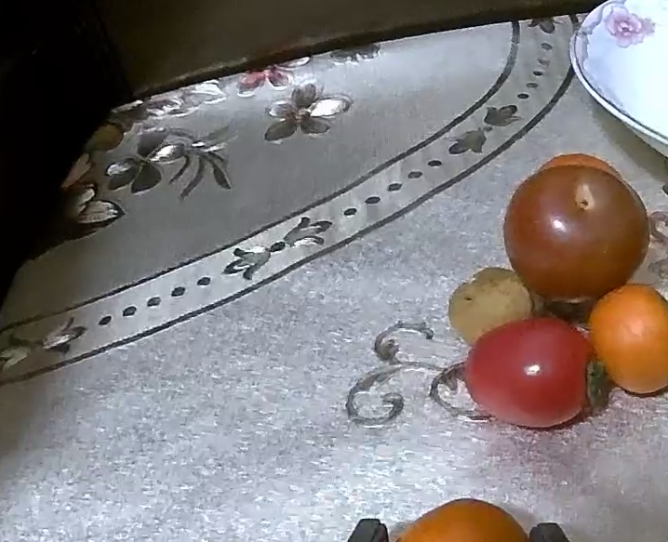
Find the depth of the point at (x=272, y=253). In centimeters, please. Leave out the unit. 26.1
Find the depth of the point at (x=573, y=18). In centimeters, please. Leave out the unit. 33.3
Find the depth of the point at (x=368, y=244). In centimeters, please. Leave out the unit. 25.3
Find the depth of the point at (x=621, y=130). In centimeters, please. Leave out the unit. 27.0
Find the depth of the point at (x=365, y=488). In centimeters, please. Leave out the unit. 17.8
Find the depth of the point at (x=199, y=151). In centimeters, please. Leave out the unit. 33.4
